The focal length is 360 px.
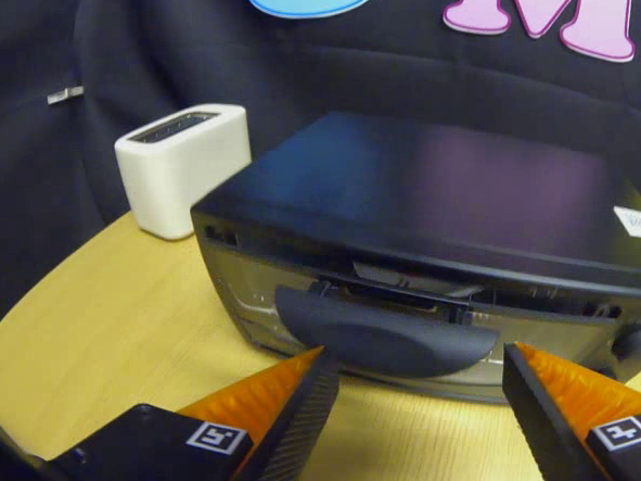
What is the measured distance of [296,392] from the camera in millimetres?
118

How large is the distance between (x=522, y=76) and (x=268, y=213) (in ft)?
1.948

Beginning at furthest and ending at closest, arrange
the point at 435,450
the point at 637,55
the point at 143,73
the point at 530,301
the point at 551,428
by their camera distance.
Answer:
1. the point at 143,73
2. the point at 637,55
3. the point at 435,450
4. the point at 530,301
5. the point at 551,428

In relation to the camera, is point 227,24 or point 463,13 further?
point 227,24

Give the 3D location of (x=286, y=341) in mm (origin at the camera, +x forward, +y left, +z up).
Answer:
(279, 31, -93)

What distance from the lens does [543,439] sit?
0.259 feet

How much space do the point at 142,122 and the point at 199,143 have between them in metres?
0.488

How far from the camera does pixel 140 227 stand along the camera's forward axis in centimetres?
53.5

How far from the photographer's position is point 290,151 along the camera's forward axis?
28.2 cm

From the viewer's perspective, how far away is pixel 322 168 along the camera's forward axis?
0.256 meters

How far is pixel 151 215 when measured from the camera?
485mm

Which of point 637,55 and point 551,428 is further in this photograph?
point 637,55

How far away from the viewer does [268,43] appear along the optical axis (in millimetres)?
639

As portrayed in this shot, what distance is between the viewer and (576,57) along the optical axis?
0.444 m

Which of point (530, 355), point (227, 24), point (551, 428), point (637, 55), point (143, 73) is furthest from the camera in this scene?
point (143, 73)

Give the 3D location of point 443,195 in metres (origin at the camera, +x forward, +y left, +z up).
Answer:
(0.218, -0.079, 0.033)

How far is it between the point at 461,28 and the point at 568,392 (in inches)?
26.35

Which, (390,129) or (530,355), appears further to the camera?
(390,129)

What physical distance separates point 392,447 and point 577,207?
0.845 feet

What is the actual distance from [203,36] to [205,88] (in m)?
0.142

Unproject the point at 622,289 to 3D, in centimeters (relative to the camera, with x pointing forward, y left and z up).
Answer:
(13.5, -15.3, -3.5)

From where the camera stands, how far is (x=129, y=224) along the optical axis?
56.9 centimetres

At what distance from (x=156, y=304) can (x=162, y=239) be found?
0.153m
